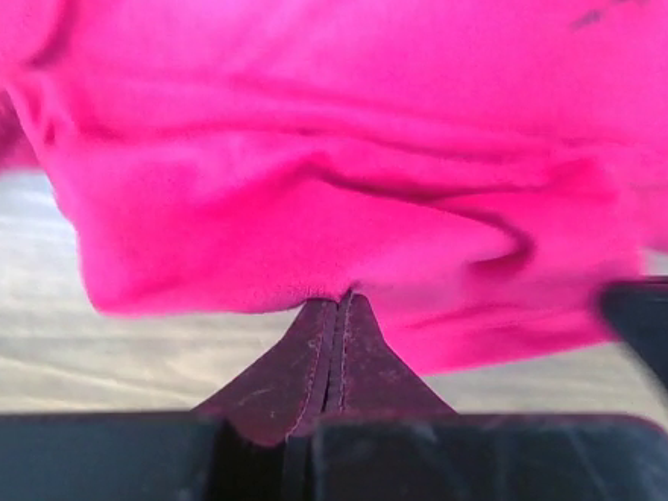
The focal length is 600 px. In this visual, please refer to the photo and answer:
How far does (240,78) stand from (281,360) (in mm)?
138

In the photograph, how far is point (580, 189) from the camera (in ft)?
0.709

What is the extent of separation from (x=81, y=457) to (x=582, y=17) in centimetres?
22.7

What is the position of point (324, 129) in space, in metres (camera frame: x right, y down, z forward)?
(-0.003, -0.044, 0.214)

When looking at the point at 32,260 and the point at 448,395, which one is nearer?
the point at 32,260

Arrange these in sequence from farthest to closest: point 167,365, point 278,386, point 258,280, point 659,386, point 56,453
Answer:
point 167,365 > point 258,280 > point 659,386 > point 278,386 > point 56,453

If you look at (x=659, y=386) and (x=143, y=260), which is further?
(x=143, y=260)

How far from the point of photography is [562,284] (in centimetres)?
20.3

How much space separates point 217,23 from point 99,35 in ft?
0.130

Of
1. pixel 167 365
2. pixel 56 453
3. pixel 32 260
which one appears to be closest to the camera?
pixel 56 453

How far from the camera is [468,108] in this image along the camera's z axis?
219mm

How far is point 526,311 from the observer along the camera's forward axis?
0.212 meters

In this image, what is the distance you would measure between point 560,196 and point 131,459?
20.6 cm

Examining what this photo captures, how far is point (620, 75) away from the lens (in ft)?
0.717

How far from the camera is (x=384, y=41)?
8.29 inches

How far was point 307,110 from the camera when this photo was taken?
21.2cm

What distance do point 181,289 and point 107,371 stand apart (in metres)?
0.076

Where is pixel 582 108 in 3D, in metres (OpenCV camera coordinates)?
(0.095, -0.054, 0.221)

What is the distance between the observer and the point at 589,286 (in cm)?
20.2

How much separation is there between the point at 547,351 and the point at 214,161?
13.9 cm

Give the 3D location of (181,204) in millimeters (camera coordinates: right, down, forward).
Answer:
(-51, -16, 203)

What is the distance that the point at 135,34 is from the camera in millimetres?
203
